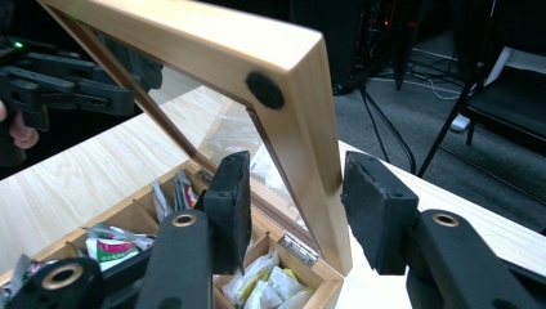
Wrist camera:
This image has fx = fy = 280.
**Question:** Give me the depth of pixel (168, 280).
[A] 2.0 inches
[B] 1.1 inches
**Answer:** [A]

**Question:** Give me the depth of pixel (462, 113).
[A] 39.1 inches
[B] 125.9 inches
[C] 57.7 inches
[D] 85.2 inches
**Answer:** [A]

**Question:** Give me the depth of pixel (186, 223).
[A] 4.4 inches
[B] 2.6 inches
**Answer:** [B]

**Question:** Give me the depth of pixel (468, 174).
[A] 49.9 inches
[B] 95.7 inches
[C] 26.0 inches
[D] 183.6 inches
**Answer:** [A]

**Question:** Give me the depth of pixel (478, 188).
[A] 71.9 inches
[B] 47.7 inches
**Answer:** [B]

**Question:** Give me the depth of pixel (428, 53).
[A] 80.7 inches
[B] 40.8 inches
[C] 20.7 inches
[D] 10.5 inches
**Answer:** [A]

